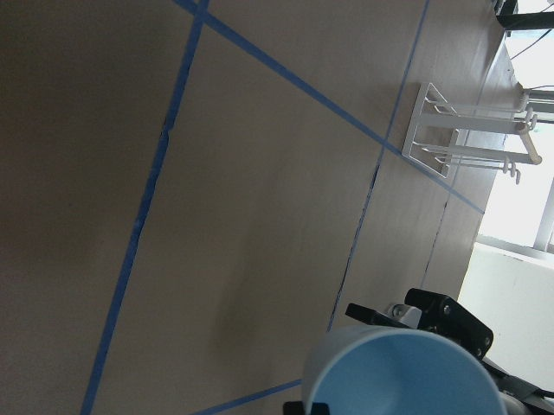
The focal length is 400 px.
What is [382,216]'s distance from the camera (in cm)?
70.1

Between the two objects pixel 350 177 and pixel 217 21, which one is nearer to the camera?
pixel 217 21

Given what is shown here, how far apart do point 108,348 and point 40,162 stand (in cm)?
17.0

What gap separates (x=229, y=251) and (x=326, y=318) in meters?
0.274

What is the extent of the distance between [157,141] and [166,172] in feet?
0.093

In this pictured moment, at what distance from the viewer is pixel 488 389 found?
0.218 metres

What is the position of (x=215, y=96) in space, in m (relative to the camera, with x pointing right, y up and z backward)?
(-0.057, 0.104, -0.368)

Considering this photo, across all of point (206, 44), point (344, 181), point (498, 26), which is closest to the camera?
point (206, 44)

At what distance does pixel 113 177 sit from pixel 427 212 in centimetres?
71.5

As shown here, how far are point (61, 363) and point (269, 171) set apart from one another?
0.266m

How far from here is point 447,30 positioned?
2.374ft

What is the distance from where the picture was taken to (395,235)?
0.765 m

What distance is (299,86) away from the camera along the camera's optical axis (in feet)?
1.483

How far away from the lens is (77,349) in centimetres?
32.4

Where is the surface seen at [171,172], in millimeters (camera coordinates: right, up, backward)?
(-92, 33, -352)

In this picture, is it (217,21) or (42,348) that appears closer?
(42,348)

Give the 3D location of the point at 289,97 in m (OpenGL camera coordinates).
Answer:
(0.013, 0.125, -0.445)

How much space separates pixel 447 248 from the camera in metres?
1.054

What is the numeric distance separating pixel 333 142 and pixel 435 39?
0.327 meters

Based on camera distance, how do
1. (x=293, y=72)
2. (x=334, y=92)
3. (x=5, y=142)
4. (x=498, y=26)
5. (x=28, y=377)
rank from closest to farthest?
(x=5, y=142) → (x=28, y=377) → (x=293, y=72) → (x=334, y=92) → (x=498, y=26)

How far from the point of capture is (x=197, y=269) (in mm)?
402

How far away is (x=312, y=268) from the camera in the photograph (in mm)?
568

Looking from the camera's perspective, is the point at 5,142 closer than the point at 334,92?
Yes
